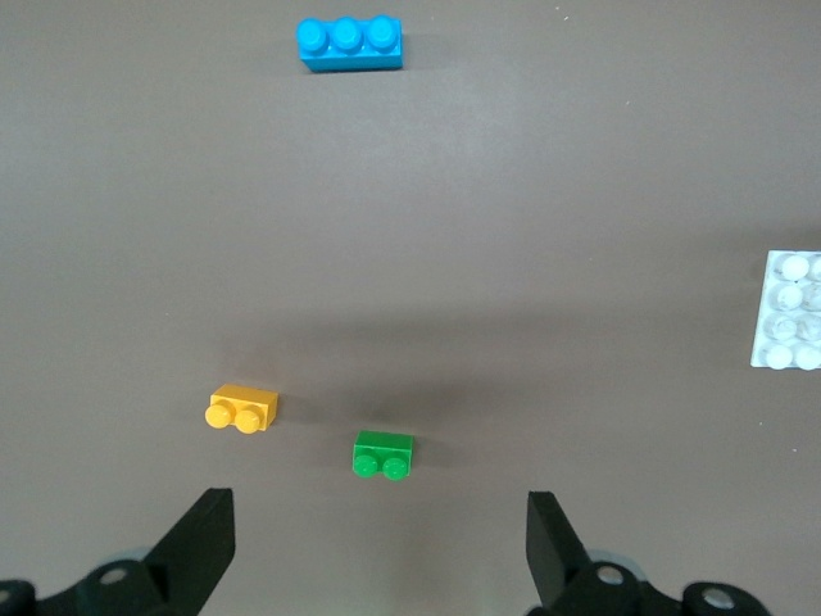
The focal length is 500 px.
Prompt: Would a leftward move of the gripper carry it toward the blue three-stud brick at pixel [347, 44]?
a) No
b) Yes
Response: b) Yes

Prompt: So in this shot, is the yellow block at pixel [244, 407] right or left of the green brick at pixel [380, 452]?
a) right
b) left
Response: b) left

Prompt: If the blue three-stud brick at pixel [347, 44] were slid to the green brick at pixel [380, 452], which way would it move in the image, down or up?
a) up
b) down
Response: b) down

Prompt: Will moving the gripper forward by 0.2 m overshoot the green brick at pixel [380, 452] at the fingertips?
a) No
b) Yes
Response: a) No

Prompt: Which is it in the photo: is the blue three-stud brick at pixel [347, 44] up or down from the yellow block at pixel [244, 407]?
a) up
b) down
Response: a) up

